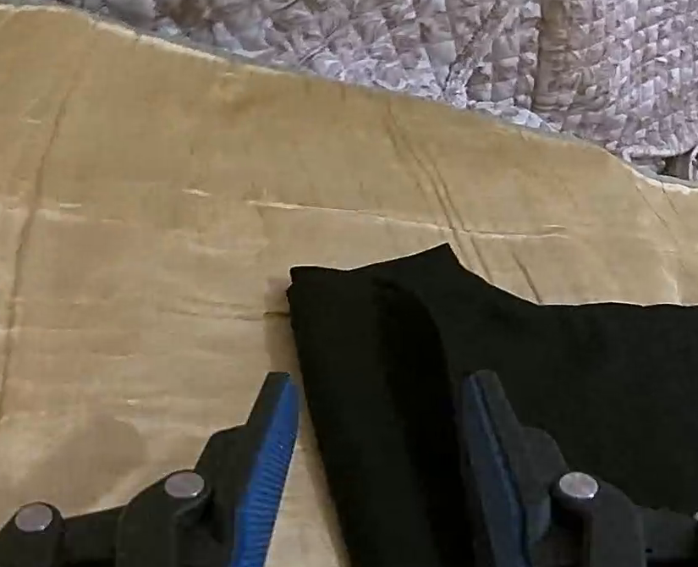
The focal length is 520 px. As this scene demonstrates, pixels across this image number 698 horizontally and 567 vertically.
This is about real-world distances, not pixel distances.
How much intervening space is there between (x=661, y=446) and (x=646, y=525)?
0.793 ft

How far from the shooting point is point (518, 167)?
0.44 meters

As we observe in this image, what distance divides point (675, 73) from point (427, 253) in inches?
26.59

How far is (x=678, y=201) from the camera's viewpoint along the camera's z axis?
0.62 meters

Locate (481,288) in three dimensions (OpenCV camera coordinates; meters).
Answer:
(0.076, 0.003, 0.290)

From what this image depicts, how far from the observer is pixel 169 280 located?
218 mm

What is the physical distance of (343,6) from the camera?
42.9 centimetres

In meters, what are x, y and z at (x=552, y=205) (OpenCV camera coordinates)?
(0.176, -0.066, 0.422)

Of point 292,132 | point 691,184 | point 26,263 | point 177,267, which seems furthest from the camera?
point 691,184

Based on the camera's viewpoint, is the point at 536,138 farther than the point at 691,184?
No

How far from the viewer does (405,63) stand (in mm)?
510

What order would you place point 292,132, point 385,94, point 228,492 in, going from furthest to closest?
point 385,94 → point 292,132 → point 228,492

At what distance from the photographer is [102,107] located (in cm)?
26.9

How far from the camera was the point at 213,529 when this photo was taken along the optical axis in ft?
0.24

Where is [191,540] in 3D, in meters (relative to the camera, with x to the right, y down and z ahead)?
(-0.024, 0.040, 0.070)

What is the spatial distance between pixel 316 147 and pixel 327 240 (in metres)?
0.09

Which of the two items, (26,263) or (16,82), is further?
(16,82)

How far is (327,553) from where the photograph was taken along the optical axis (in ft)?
0.55

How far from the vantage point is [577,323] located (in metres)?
0.31

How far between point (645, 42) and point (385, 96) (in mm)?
462

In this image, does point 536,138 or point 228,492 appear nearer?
point 228,492

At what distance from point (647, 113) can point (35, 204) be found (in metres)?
0.82

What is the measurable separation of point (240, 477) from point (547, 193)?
0.42 metres
